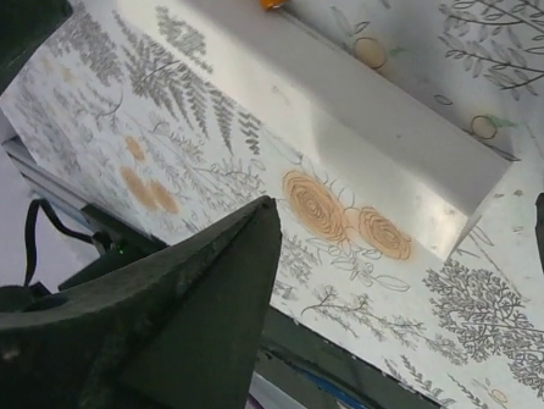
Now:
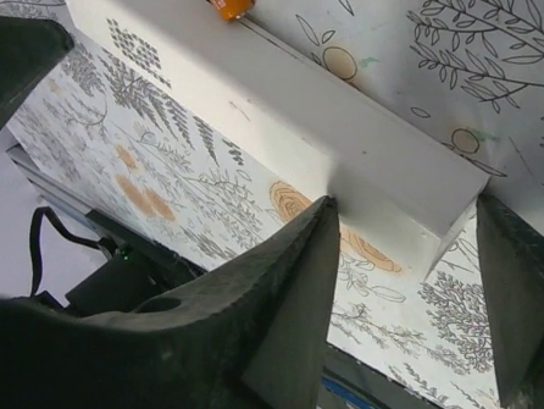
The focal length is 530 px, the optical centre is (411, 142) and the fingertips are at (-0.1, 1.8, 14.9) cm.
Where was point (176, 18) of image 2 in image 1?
[221, 7]
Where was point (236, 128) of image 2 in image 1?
[275, 113]
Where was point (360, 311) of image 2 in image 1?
[361, 303]
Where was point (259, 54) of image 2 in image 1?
[297, 42]
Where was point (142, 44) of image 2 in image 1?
[189, 31]
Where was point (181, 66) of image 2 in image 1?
[226, 52]
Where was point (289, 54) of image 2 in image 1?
[323, 43]
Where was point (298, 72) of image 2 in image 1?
[332, 60]
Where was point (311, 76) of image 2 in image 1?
[344, 64]
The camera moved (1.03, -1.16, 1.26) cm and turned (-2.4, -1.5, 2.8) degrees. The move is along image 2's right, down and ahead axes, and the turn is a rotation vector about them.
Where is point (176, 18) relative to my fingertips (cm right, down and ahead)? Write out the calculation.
Match in image 1: (221, 7)
Lens distortion: small
With the camera's turn undone = (221, 7) rotated by (2.4, 1.5, -2.8) degrees = (228, -6)
Parallax in x = 228 − 176 = 52 px
Pixels from centre = 228 − 411 = -183 px
Depth = (focal length × move right − pixels from centre × move ahead) ÷ parallax = (530 × 1.03 − (-183) × 1.26) ÷ 52 = (545.9 − (-230.58)) ÷ 52 = 776.48 ÷ 52 = 14.9 cm
Right of the camera = (x − centre x) × depth ÷ focal length = (176 − 411) × 14.9 ÷ 530 = -6.6 cm
Down from the camera = (y − centre y) × depth ÷ focal length = (18 − 142) × 14.9 ÷ 530 = -3.5 cm
Offset = (right, down, depth) − fingertips = (-6.6, -3.5, 14.9) − (-0.1, 1.8, 14.9) = (-6.5, -5.3, 0.0) cm
If I closed now, would that point be between the fingertips? no
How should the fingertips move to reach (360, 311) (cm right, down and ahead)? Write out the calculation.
Match in image 1: (361, 303)
Lens distortion: small
With the camera's turn undone = (361, 303) rotated by (2.4, 1.5, -2.8) degrees = (383, 281)
Parallax in y = 281 − 311 = -30 px
Pixels from centre = 281 − 142 = 139 px
Depth = (focal length × move down − pixels from centre × move ahead) ÷ parallax = (530 × (-1.16) − 139 × 1.26) ÷ (-30) = (-614.8 − 175.14) ÷ (-30) = -789.94 ÷ (-30) = 26.3 cm
Right of the camera = (x − centre x) × depth ÷ focal length = (360 − 411) × 26.3 ÷ 530 = -2.5 cm
Down from the camera = (y − centre y) × depth ÷ focal length = (311 − 142) × 26.3 ÷ 530 = 8.4 cm
Offset = (right, down, depth) − fingertips = (-2.5, 8.4, 26.3) − (-0.1, 1.8, 14.9) = (-2.4, 6.6, 11.4) cm
If I closed now, would that point be between the fingertips? no
